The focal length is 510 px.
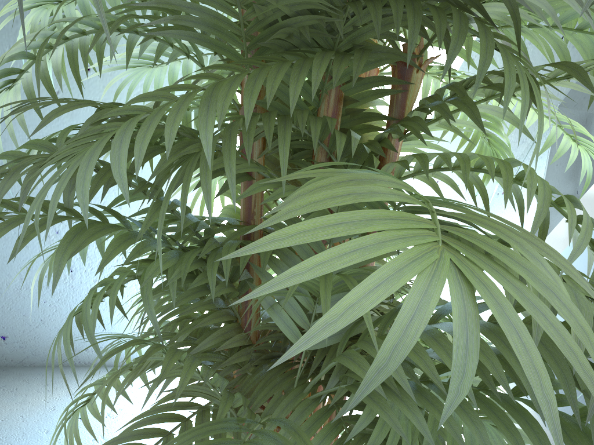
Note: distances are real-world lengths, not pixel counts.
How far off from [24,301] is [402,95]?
190 cm

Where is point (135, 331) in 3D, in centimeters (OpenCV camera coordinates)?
(-71, 48, 227)

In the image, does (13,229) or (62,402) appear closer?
(13,229)

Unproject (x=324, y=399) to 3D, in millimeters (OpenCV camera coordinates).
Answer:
(29, 187, 543)

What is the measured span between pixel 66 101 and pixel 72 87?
1.06 m

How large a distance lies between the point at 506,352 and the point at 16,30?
1367 mm

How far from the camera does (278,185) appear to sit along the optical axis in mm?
518

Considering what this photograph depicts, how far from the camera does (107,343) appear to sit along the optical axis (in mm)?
2296

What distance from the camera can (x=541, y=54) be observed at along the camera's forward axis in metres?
1.62

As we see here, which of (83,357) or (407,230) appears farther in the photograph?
(83,357)

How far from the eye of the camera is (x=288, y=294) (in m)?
0.38

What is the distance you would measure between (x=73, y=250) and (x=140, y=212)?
172mm

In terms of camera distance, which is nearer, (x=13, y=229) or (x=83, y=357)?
(x=13, y=229)

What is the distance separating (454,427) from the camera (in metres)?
0.41

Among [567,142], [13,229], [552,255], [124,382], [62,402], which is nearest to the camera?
[552,255]

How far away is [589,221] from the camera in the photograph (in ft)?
1.49

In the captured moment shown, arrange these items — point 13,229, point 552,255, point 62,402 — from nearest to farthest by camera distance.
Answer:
point 552,255 → point 13,229 → point 62,402

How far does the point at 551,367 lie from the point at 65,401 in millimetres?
2100

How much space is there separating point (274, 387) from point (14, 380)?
2057mm

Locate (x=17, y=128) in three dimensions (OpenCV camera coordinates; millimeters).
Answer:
(-800, -268, 1473)

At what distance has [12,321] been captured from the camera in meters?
2.07

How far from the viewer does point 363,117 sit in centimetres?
61

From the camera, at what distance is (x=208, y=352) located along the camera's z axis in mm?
611
